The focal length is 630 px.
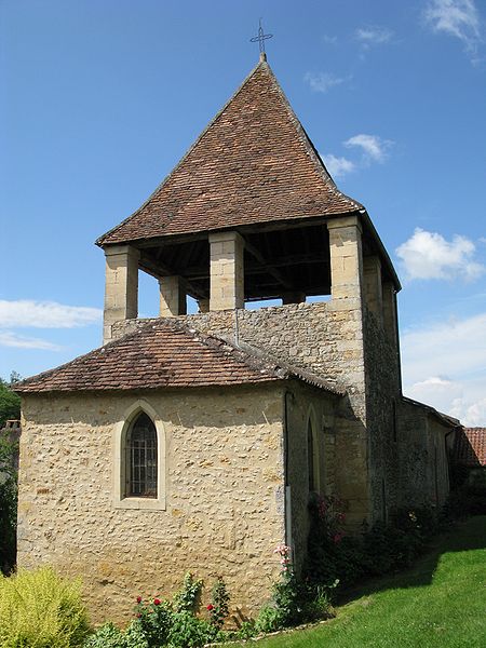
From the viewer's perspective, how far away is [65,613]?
24.7 feet

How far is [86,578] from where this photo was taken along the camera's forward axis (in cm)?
897

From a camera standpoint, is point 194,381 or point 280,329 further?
point 280,329

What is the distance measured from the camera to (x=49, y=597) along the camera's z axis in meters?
7.44

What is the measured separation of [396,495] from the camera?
561 inches

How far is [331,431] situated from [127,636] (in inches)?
190

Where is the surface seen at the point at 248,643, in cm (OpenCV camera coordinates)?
(7, 379, 745)

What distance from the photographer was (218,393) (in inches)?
349

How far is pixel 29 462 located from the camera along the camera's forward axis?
957 centimetres

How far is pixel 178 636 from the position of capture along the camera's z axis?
25.5 feet

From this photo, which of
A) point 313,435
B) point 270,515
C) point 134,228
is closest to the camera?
point 270,515

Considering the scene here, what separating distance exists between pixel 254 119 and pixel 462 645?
11.7m

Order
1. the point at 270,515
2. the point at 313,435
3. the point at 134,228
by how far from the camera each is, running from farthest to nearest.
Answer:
the point at 134,228, the point at 313,435, the point at 270,515

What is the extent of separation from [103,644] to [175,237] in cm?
733

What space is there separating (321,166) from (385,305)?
4477 millimetres

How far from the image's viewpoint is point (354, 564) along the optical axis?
9.88 m

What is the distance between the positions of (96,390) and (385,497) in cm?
663

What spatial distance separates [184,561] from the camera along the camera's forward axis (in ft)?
28.1

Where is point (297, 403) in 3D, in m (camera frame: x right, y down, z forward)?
(0.81, 1.18, 9.33)

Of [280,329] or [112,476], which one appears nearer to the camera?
[112,476]

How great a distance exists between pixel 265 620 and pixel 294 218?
6941 mm

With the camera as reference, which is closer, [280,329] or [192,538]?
[192,538]

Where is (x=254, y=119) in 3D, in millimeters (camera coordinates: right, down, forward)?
(264, -4766, 14594)
